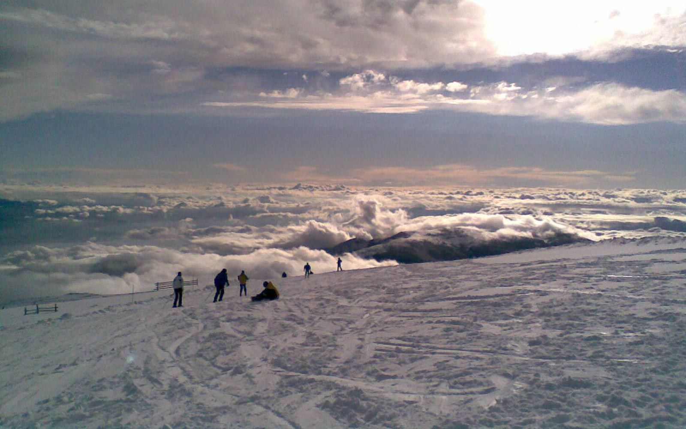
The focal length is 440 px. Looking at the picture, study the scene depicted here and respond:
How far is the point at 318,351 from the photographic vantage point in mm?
11953

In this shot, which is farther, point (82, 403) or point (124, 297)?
point (124, 297)

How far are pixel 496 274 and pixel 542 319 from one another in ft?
38.3

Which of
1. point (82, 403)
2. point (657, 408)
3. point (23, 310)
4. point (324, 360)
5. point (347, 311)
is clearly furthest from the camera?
point (23, 310)

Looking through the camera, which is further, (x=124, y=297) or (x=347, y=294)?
(x=124, y=297)

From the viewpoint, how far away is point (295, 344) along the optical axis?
12.8 metres

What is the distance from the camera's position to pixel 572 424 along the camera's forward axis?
684cm

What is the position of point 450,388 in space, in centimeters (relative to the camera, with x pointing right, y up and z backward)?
(212, -343, -873)

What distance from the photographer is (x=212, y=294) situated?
2708 centimetres

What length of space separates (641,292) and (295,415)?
14.4m

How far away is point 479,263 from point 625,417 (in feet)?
88.3

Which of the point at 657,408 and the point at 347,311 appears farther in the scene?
the point at 347,311

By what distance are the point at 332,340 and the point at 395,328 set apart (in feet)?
7.39

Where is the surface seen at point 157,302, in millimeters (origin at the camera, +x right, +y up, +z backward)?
(-10410, -4911, -24812)

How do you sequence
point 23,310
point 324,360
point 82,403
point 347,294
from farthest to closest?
point 23,310 → point 347,294 → point 324,360 → point 82,403

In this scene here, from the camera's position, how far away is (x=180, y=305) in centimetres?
2159

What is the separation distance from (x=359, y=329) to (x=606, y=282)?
1173 cm

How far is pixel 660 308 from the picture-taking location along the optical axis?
1359 centimetres

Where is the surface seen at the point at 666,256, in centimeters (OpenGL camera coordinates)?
(1847, -241, -2530)

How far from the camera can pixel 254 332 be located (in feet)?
48.5

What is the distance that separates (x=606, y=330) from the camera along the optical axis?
38.7 feet

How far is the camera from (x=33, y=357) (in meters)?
13.2

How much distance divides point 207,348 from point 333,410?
6.02m
